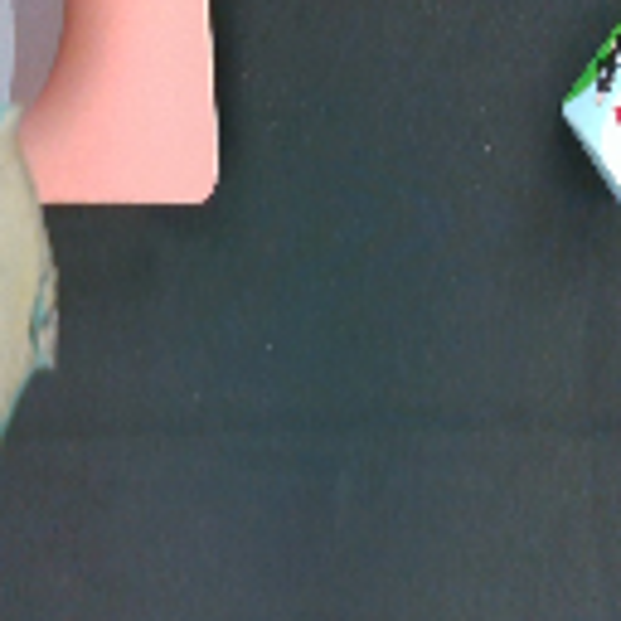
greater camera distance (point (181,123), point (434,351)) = point (434,351)
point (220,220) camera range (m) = 0.307
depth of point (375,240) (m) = 0.313
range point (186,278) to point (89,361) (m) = 0.067
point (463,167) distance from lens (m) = 0.302
